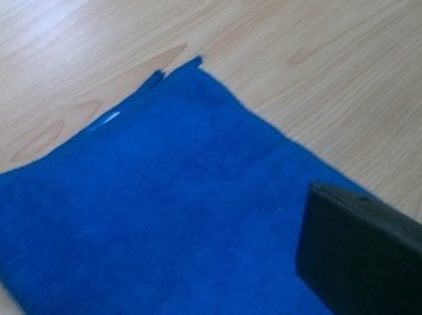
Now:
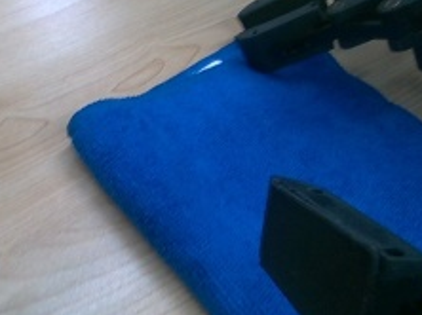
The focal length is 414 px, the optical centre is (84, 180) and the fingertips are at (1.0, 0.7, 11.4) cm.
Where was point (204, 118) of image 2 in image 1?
[96, 179]
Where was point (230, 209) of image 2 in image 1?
[111, 275]
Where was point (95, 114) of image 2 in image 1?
out of view
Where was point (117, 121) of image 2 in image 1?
out of view
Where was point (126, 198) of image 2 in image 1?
[2, 278]
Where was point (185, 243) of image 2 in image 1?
out of view
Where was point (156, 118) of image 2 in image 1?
[44, 186]
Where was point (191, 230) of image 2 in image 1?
[59, 306]
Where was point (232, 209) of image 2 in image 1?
[113, 275]
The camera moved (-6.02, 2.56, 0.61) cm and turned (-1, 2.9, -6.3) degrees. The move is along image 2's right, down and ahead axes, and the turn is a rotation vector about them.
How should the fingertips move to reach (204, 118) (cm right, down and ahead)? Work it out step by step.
In image 1: (96, 179)
Lens distortion: small
Corrected for the turn = (96, 179) rotated by (1, -2.9, 6.3) degrees = (76, 172)
Disparity in x = 76 − 204 = -128 px
Pixels from centre = 76 − 84 = -8 px
Depth = (focal length × move right − pixels from centre × move ahead) / disparity = (414 × (-6.02) − (-8) × 0.61) / (-128) = (-2492.28 − (-4.88)) / (-128) = -2487.4 / (-128) = 19.4 cm
Right of the camera = (x − centre x) × depth / focal length = (204 − 84) × 19.4 / 414 = 5.6 cm
Down from the camera = (y − centre y) × depth / focal length = (118 − 180) × 19.4 / 414 = -2.9 cm
From the fingertips = (right, down, depth) − fingertips = (5.6, -2.9, 19.4) − (1.0, 0.7, 11.4) = (4.6, -3.6, 8.0) cm
Would the fingertips close on that exact spot? no
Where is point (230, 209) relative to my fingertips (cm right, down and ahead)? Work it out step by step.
In image 1: (111, 275)
Lens distortion: small
Corrected for the turn = (111, 275) rotated by (1, -2.9, 6.3) degrees = (80, 269)
Disparity in x = 80 − 230 = -150 px
Pixels from centre = 80 − 84 = -4 px
Depth = (focal length × move right − pixels from centre × move ahead) / disparity = (414 × (-6.02) − (-4) × 0.61) / (-150) = (-2492.28 − (-2.44)) / (-150) = -2489.84 / (-150) = 16.6 cm
Right of the camera = (x − centre x) × depth / focal length = (230 − 84) × 16.6 / 414 = 5.9 cm
Down from the camera = (y − centre y) × depth / focal length = (209 − 180) × 16.6 / 414 = 1.2 cm
From the fingertips = (right, down, depth) − fingertips = (5.9, 1.2, 16.6) − (1.0, 0.7, 11.4) = (4.9, 0.5, 5.2) cm
Would the fingertips close on that exact spot? no
